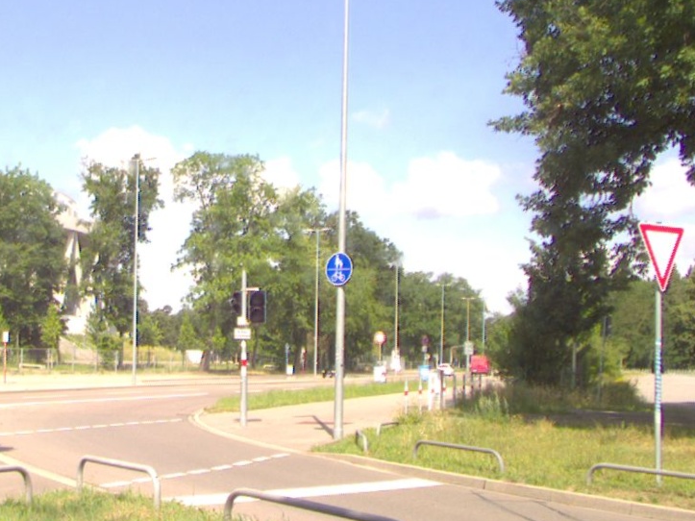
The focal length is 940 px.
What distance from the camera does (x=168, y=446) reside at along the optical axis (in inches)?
628

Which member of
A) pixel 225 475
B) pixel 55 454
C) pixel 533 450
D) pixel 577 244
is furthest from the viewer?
pixel 577 244

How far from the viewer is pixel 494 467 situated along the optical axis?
1348 centimetres

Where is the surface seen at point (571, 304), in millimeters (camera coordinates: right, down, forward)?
(7239, 1507, 34116)

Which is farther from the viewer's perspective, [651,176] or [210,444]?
[651,176]

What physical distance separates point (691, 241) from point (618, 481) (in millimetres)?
3570

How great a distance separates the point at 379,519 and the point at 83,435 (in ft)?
32.7

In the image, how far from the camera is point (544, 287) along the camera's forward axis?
3428 centimetres

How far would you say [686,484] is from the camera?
12.2 metres

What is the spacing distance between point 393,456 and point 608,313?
20669mm

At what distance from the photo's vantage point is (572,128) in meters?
22.3

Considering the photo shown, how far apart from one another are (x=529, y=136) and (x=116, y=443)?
1003 cm

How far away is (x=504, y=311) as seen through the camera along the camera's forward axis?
37.7 m

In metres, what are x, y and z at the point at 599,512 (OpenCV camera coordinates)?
(2.60, 2.60, 10.66)

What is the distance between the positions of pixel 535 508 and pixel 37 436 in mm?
9999

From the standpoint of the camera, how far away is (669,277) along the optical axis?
11.9 m

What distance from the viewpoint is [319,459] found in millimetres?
14669

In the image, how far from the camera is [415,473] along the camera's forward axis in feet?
43.7

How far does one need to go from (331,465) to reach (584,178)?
364 inches

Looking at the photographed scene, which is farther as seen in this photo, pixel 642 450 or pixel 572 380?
pixel 572 380

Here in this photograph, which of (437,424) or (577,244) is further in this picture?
(437,424)

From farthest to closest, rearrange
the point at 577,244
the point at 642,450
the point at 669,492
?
1. the point at 577,244
2. the point at 642,450
3. the point at 669,492

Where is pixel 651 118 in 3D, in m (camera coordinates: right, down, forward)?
(5.56, -2.51, 19.97)
